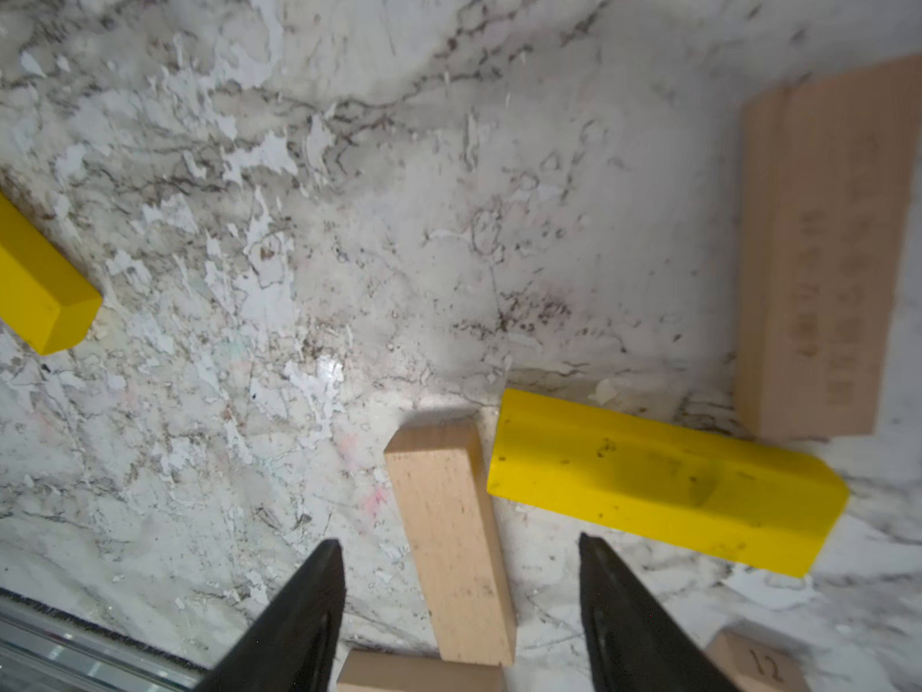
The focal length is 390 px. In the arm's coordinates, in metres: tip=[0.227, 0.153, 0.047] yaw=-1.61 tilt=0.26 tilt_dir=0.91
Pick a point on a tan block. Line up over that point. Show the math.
Tan block: at (453, 539)
Spot straight below the gripper: (473, 482)
Offset right in the picture ≈ -0.007 m
Offset up in the picture ≈ -0.022 m
Picture right, in the arm's axes = (cos(yaw), sin(yaw)) = (cos(-1.61), sin(-1.61)) = (-0.039, -0.999)
Picture up, in the arm's axes = (-sin(yaw), cos(yaw)) = (0.999, -0.039)
Move = offset right * picture right + offset up * picture up = -0.007 * (-0.039, -0.999) + (-0.022) * (0.999, -0.039) = (-0.022, 0.008) m
Target = tip + move = (0.227, 0.153) + (-0.022, 0.008) = (0.205, 0.161) m
Length of the move = sqrt((-0.022)^2 + 0.008^2) = 0.023 m
Lined up already (within 0.02 m)? 0.023 >= 0.02, so no
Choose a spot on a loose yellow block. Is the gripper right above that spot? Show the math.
Loose yellow block: at (662, 485)
Spot straight below the gripper: (473, 482)
Offset right in the picture ≈ 0.054 m
Offset up in the picture ≈ 0.009 m
Picture right, in the arm's axes = (cos(yaw), sin(yaw)) = (cos(-1.61), sin(-1.61)) = (-0.039, -0.999)
Picture up, in the arm's axes = (-sin(yaw), cos(yaw)) = (0.999, -0.039)
Move = offset right * picture right + offset up * picture up = 0.054 * (-0.039, -0.999) + 0.009 * (0.999, -0.039) = (0.007, -0.054) m
Target = tip + move = (0.227, 0.153) + (0.007, -0.054) = (0.234, 0.099) m
Length of the move = sqrt(0.007^2 + (-0.054)^2) = 0.054 m
Lined up (within 0.02 m)? 0.054 >= 0.02, so no
